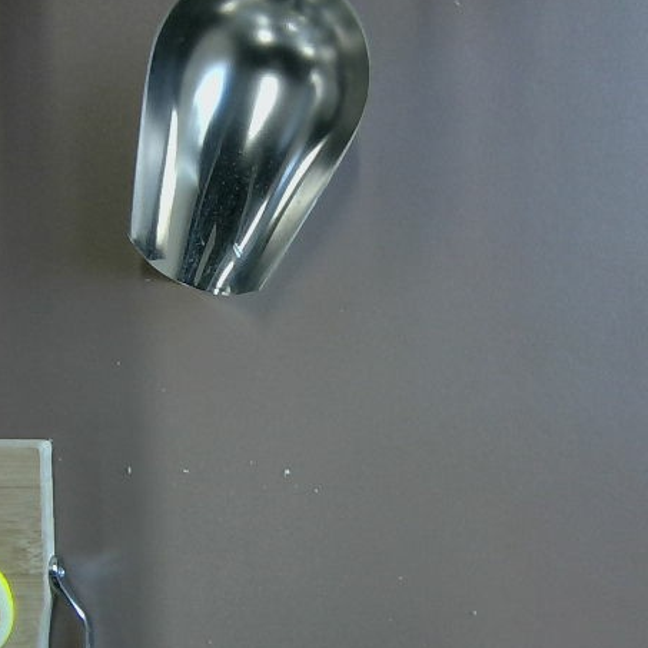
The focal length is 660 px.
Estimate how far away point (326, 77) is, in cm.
29.6
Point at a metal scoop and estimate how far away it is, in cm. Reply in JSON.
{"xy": [259, 73], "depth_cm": 30.3}
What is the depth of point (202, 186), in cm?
31.1
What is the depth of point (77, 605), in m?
0.34
